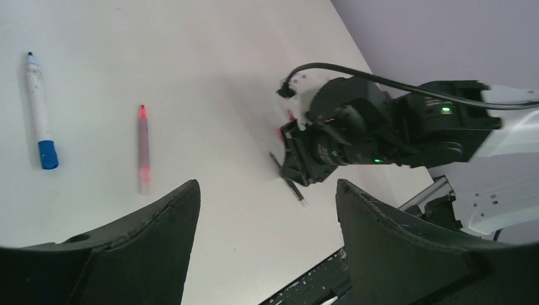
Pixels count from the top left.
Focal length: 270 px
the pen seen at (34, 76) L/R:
left
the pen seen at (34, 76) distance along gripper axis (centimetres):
22
